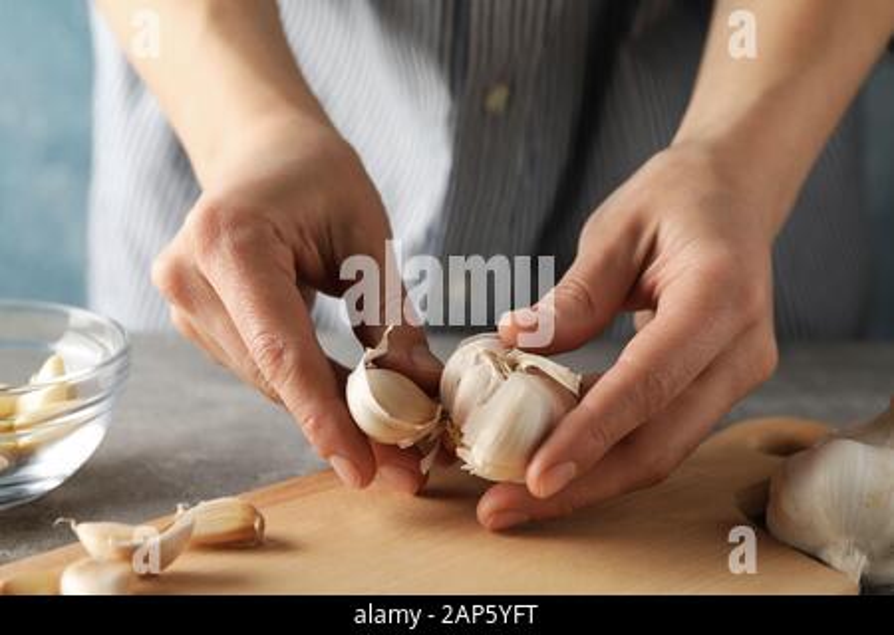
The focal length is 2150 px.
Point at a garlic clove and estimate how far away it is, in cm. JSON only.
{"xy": [134, 542], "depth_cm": 73.6}
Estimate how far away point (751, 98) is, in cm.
85.7
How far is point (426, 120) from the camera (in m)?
0.991
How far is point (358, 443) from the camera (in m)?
0.768
